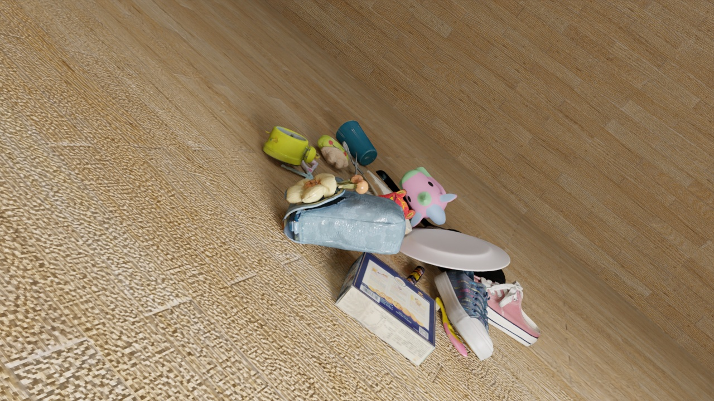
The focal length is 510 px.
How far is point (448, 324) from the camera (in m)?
0.86
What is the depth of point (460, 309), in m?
0.85
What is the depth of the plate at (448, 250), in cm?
104.2
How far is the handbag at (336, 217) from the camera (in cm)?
79.4
